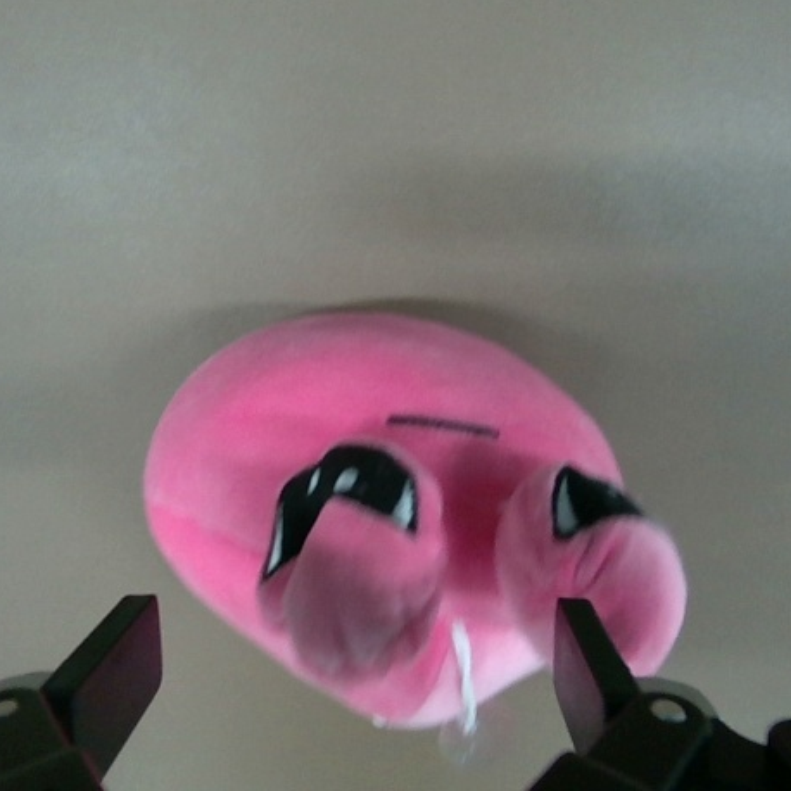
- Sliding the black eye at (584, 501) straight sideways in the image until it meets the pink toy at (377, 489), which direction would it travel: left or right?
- left
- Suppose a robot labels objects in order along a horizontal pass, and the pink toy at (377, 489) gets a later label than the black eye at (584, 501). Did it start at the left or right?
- right
